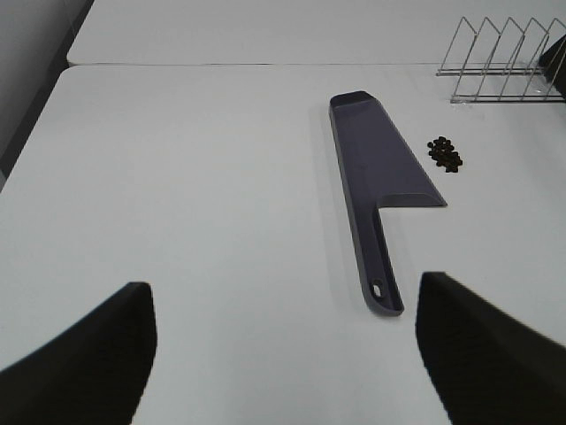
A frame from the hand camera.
Where along the depth axis is the point at <508, 174>, counting from the camera?
48.2 centimeters
Along the viewing direction, how far away is the point at <12, 142>?
57.4 centimeters
Find the distance between the point at <531, 240> and the point at <440, 64>.
31.0 centimeters
between the point at <495, 319> and the point at <35, 296> which is further from camera
the point at <35, 296>
What depth does the camera see the point at <117, 357> at?
9.5 centimeters
Quick one: depth of the point at <440, 64>?
63.1 centimeters
Could you estimate how far the point at <531, 240> is from the camera?
42.4 centimeters
